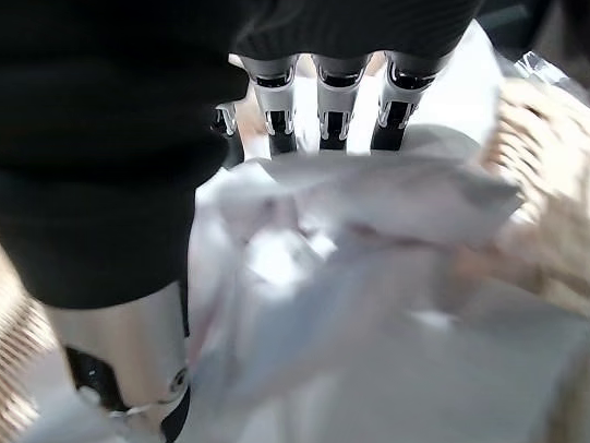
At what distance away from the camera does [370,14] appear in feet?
0.252

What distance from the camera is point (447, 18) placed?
0.268 feet

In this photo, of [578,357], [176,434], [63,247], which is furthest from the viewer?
[578,357]

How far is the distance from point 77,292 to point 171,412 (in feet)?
0.159

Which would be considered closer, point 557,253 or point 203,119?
point 203,119

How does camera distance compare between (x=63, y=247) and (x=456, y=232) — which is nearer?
(x=63, y=247)

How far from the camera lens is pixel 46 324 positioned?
217 millimetres

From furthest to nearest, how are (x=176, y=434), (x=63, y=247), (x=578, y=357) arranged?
(x=578, y=357), (x=176, y=434), (x=63, y=247)

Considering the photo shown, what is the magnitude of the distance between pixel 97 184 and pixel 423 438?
13.8 cm

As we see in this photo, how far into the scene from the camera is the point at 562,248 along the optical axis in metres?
0.173

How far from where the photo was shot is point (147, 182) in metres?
0.062

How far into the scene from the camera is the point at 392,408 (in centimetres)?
13.1

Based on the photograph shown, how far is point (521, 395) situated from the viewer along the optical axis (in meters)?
0.133

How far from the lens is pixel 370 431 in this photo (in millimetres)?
127

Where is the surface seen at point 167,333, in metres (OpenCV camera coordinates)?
(-0.033, 0.029, 0.085)

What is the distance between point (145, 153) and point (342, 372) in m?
0.114

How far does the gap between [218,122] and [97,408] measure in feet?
0.394

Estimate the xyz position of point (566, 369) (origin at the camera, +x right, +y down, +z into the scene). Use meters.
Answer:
(0.112, 0.061, 0.139)

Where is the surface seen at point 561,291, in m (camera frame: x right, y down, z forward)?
(0.126, 0.033, 0.163)

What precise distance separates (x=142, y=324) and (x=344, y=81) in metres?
0.120

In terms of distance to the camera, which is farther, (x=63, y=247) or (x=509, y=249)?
(x=509, y=249)

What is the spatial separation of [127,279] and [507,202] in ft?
0.500

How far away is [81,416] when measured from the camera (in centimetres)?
14.5
